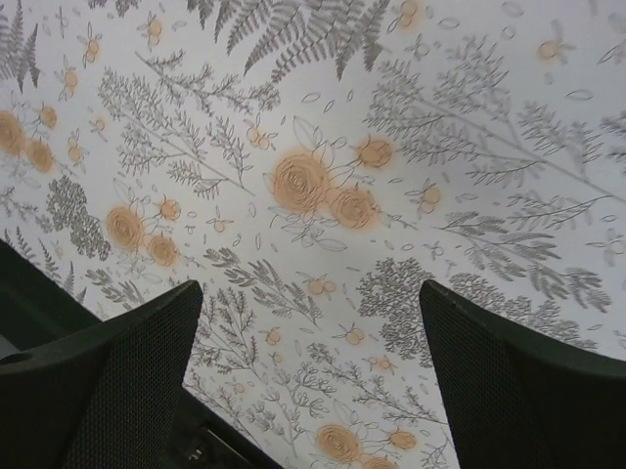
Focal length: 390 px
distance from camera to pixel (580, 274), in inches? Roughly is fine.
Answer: 9 in.
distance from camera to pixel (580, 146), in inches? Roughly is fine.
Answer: 8 in.
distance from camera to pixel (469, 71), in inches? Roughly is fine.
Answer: 9 in.
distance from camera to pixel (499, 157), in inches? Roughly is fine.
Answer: 9 in.
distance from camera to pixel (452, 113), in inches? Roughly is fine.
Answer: 9 in.
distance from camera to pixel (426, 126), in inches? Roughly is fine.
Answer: 9 in.
